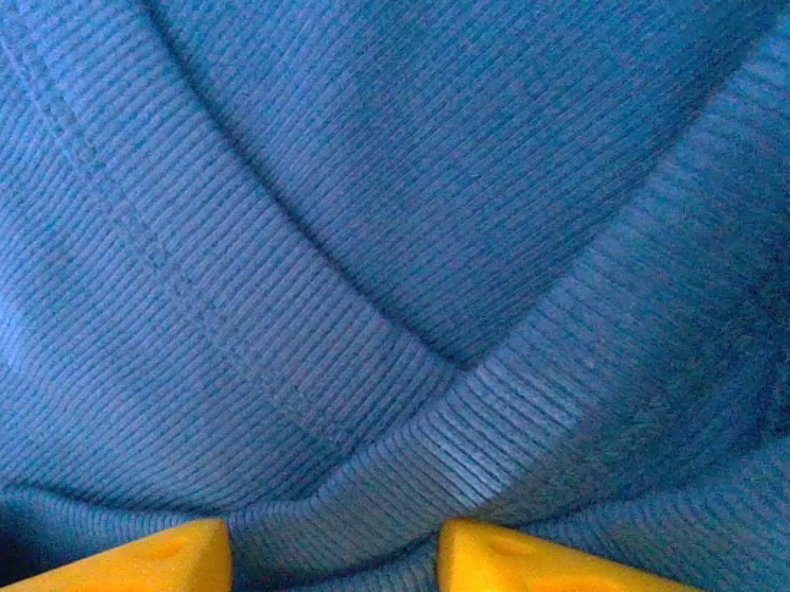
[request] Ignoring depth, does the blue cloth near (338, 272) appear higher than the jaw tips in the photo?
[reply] yes
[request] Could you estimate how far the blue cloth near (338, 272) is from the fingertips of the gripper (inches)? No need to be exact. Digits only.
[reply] 2
